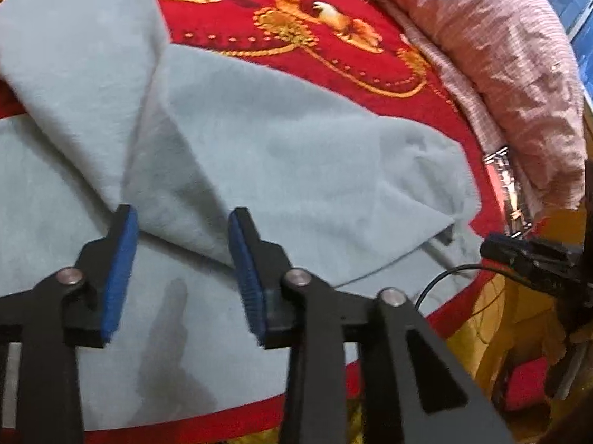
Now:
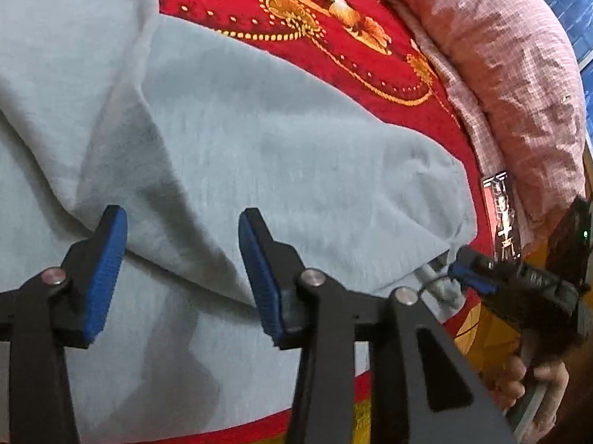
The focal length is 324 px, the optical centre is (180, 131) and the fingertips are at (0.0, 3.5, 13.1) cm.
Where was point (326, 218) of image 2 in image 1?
[335, 204]
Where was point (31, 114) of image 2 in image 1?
[76, 136]
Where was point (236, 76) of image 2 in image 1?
[242, 91]
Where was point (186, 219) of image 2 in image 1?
[217, 209]
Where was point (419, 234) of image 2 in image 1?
[423, 213]
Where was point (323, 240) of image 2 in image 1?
[335, 224]
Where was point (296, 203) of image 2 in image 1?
[306, 194]
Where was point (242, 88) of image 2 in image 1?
[248, 101]
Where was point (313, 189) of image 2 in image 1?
[319, 181]
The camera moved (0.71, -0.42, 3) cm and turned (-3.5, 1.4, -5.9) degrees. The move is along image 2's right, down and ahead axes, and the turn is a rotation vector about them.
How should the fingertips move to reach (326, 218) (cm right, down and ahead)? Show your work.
In image 1: (335, 204)
Lens distortion: too large to triangulate
Estimated depth ≈ 17.5 cm
Right of the camera ≈ 8.8 cm
Down from the camera ≈ 5.2 cm
From the fingertips = (right, down, depth) - fingertips = (8.8, 5.2, 17.5) - (0.0, 3.5, 13.1) = (8.8, 1.7, 4.4) cm
Between the fingers? no
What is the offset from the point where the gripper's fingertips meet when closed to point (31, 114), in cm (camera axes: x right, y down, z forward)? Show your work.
In image 1: (76, 136)
Lens distortion: too large to triangulate
Estimated depth ≈ 13.6 cm
Right of the camera ≈ -6.8 cm
Down from the camera ≈ -0.8 cm
From the fingertips = (right, down, depth) - fingertips = (-6.8, -0.8, 13.6) - (0.0, 3.5, 13.1) = (-6.8, -4.3, 0.5) cm
Between the fingers? no
